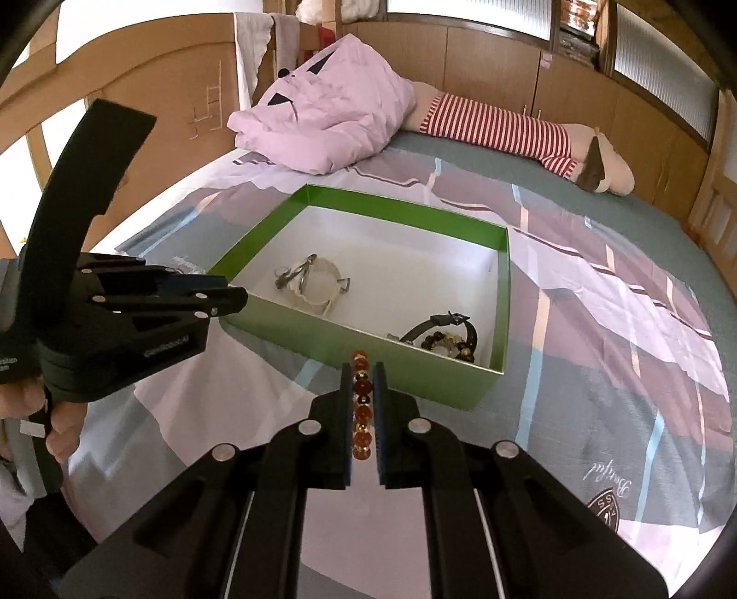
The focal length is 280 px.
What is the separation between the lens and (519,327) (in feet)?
0.951

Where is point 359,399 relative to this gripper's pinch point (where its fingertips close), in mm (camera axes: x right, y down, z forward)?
(-3, 6, -12)

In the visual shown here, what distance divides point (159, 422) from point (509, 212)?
61.4 cm

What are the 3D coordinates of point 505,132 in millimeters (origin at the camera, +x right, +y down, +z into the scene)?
(467, -553, 736)

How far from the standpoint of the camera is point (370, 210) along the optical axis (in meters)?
0.359

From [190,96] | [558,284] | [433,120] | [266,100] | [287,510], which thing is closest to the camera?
[287,510]

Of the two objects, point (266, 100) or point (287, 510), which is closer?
point (287, 510)

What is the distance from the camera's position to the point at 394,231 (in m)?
0.367

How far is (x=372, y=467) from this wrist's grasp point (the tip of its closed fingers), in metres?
0.117

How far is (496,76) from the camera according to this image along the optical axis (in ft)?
2.505

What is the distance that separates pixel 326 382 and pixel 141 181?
587 mm

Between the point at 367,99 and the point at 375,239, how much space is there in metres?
0.482

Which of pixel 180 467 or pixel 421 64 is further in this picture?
pixel 421 64

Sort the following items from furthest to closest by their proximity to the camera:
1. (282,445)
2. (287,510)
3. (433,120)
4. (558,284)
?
(433,120) > (558,284) > (282,445) > (287,510)

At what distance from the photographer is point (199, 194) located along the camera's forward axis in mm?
523

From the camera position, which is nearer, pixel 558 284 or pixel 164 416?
pixel 164 416

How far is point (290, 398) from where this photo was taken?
0.776 feet

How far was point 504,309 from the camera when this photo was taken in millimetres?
227

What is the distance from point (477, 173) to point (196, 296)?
0.674 meters

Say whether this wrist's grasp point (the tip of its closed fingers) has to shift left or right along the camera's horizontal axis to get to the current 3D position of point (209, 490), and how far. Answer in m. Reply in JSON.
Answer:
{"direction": "left", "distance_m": 0.037}

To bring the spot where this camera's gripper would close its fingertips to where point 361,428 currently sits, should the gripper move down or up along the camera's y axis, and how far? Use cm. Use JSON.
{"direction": "down", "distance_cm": 1.9}

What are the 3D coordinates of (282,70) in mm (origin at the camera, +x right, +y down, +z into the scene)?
(-248, -697, 625)

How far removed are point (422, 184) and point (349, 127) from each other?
23.3 cm

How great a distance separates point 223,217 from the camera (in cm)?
44.3

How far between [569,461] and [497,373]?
0.141 meters

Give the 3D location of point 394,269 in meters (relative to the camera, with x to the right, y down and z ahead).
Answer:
(0.038, -0.038, 0.352)

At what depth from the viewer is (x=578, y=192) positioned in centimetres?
62.3
